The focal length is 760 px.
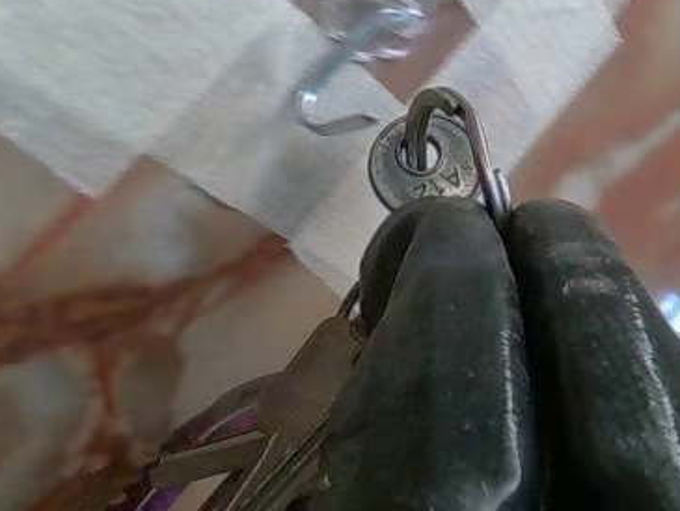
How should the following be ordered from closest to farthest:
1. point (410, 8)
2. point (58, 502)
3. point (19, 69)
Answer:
1. point (19, 69)
2. point (410, 8)
3. point (58, 502)

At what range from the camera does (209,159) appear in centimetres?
12.9

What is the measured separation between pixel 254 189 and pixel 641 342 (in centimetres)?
8.8

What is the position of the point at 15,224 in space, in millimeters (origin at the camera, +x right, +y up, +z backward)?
(-49, 5, -120)

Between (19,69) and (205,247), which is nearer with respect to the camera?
(19,69)

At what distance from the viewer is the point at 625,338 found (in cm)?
6.2

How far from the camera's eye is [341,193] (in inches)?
5.81

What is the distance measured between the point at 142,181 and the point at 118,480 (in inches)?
2.74

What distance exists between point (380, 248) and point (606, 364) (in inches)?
1.90

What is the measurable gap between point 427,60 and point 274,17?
34 millimetres

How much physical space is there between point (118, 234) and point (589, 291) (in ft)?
0.284

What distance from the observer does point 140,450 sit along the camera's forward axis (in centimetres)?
16.1

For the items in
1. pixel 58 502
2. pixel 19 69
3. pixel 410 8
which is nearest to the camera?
pixel 19 69

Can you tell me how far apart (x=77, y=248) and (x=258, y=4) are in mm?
49

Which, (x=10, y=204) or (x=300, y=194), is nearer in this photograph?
(x=10, y=204)

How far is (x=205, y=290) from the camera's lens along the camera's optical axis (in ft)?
0.479

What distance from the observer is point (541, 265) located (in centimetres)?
7.5

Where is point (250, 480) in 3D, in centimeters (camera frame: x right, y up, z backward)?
(-1.5, -3.9, -13.6)

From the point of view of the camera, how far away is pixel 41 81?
109 millimetres

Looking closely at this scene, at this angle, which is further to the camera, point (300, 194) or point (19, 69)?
point (300, 194)

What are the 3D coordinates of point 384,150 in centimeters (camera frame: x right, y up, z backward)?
(0.8, 2.0, -13.8)

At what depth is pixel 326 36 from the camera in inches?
4.94

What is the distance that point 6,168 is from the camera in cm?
11.4
